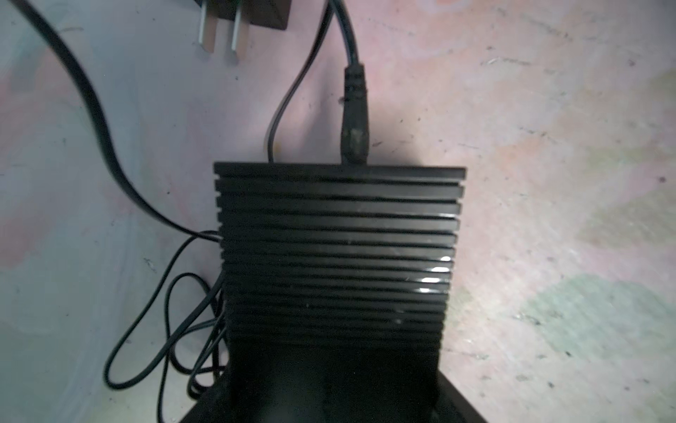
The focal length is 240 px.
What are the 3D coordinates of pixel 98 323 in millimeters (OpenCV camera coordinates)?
(-131, 48, 134)

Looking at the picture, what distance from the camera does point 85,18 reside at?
0.10 m

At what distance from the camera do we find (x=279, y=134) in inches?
3.82

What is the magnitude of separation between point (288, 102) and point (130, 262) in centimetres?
11.1

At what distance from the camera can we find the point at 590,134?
77 millimetres

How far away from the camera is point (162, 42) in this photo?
10.0 cm

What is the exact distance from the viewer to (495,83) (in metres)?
0.08

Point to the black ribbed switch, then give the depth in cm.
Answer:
[336,238], 6.4 cm

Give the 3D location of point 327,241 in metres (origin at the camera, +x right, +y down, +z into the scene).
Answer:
(0.000, 0.003, 0.065)

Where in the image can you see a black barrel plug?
(353, 121)

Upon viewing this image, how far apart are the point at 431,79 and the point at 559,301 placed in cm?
8.9

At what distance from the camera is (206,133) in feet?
0.34

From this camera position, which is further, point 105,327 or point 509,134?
point 105,327

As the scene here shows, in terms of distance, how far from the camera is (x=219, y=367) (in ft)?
0.39

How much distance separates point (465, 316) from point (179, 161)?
138 millimetres

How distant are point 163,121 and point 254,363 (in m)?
0.10

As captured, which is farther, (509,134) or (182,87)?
(182,87)

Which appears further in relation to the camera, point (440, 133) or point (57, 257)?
point (57, 257)

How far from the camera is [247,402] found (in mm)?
75
